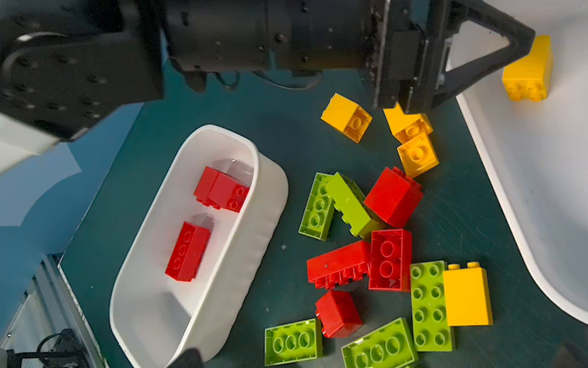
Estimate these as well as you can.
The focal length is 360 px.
Q: So how far away from us is pixel (484, 317) in this picture? Round it.
A: 0.25 meters
Q: Let me check the distance from the yellow lego at (528, 71) to pixel (297, 338). Round it.
A: 0.31 meters
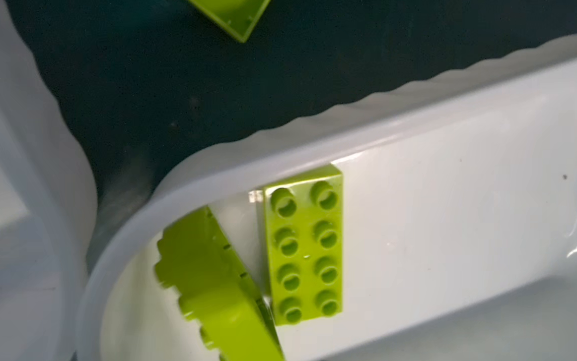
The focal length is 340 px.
Q: So how far away from us is the tipped lime brick at (219, 302) in this picture? Round it.
A: 0.13 meters
Q: Let me check the distance from the tipped lime brick at (219, 302) to pixel (407, 255). Round it.
A: 0.10 meters
